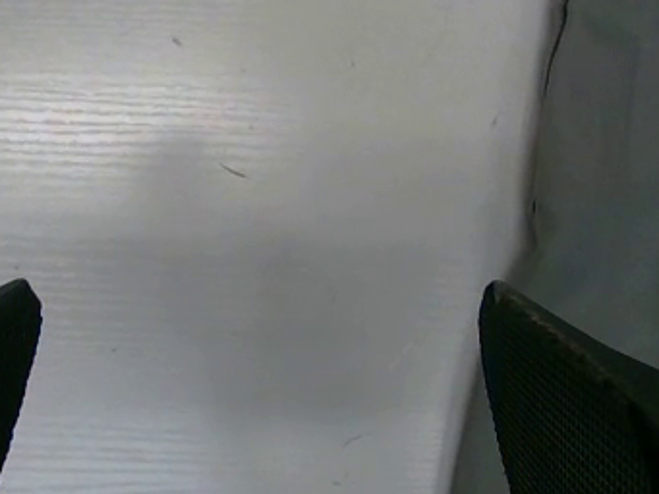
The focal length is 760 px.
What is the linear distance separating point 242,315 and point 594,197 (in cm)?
15.9

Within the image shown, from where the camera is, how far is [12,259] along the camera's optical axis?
29.7 centimetres

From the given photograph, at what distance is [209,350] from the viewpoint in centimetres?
31.7

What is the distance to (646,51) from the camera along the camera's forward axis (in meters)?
0.332

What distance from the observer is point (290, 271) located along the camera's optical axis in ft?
1.052

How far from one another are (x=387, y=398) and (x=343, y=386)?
0.068 ft

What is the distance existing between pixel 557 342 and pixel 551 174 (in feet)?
0.748

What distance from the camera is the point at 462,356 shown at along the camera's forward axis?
1.116 feet

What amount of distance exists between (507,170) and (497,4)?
0.072 meters

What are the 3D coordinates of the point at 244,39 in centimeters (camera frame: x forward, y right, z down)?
(30.6, -3.5, -8.5)

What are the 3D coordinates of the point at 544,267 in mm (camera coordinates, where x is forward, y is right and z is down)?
(329, 91, 8)

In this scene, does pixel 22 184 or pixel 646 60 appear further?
pixel 646 60

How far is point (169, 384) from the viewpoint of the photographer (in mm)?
315

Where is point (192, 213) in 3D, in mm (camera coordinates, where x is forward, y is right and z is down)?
(309, -57, -14)

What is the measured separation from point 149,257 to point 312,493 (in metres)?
0.124

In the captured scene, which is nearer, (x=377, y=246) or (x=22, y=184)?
(x=22, y=184)

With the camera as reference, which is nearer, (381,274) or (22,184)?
(22,184)

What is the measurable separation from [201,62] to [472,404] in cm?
18.8

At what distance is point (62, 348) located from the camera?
305mm

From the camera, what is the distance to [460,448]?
0.344 m

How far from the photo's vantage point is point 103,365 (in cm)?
30.9
